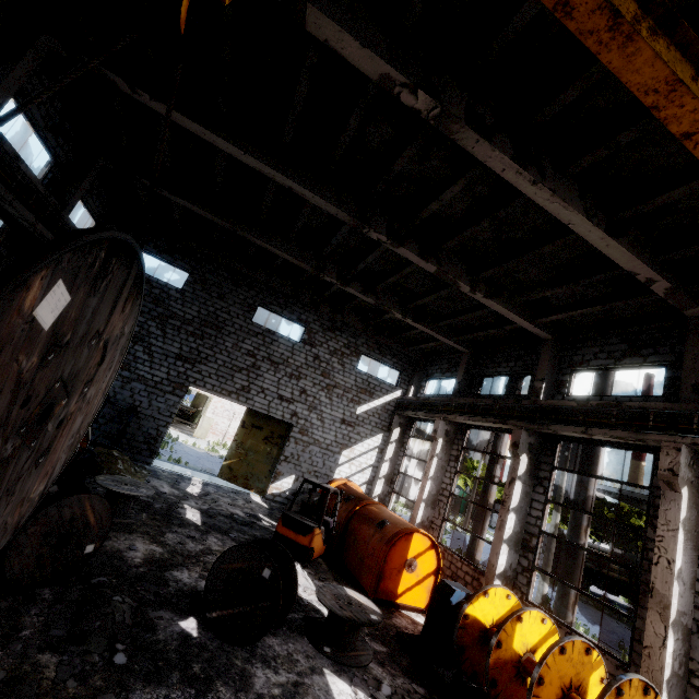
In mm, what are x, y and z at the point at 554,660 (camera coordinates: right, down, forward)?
(3484, 5286, 5945)

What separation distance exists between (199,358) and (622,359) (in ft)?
55.9

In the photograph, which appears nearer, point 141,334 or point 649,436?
point 649,436

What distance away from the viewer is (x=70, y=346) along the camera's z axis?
1335mm

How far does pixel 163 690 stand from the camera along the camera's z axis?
187 inches

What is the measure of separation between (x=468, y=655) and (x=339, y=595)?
9.60 ft

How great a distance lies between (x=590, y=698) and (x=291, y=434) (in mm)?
14269

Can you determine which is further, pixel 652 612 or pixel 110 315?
pixel 652 612

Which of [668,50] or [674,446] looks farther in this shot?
[674,446]

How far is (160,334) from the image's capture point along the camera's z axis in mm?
16531

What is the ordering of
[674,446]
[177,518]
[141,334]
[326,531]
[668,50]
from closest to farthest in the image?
[668,50] < [674,446] < [177,518] < [326,531] < [141,334]

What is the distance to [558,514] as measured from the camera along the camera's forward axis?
64.2 feet

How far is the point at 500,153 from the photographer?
690 cm

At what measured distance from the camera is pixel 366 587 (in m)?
10.5

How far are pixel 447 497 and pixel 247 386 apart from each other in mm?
10814

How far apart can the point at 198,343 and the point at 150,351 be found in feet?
6.86

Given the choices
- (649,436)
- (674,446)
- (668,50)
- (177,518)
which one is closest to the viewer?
(668,50)

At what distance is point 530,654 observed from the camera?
22.4 feet

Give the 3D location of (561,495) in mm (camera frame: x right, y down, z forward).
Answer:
(12061, 8279, 19844)

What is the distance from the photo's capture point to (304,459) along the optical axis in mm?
18406

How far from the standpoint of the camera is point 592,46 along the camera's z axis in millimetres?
3291

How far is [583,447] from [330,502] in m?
9.93

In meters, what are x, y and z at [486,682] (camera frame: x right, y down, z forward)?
(2.54, 6.15, 6.46)
